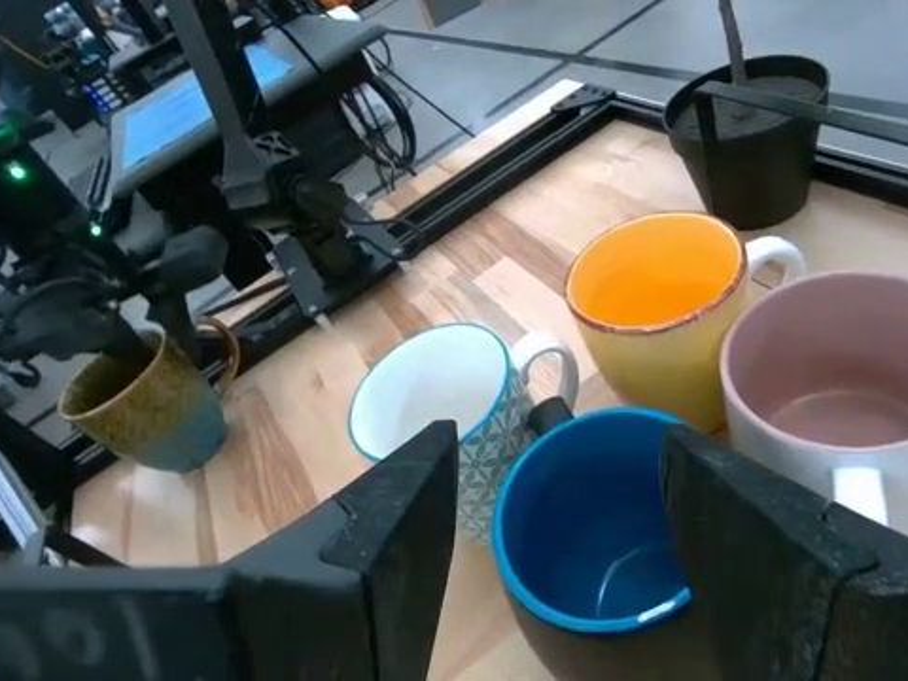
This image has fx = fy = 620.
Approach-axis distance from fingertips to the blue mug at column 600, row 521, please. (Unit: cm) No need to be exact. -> 14
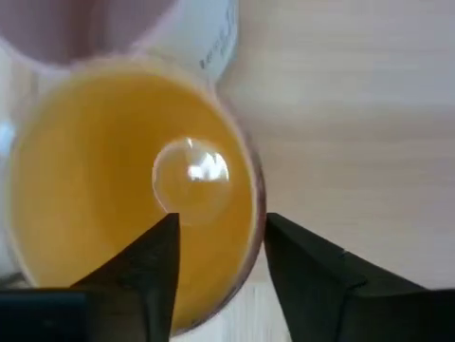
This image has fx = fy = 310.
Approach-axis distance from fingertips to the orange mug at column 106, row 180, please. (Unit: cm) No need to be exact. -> 2
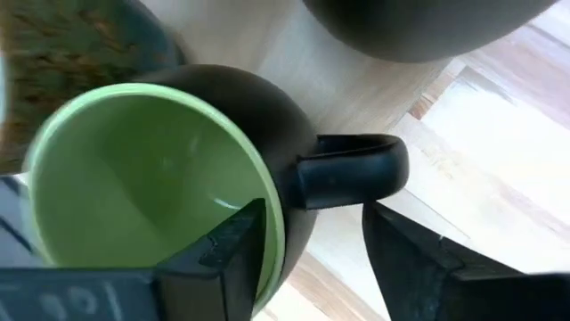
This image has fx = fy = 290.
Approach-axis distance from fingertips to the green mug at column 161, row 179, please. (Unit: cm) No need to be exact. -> 4
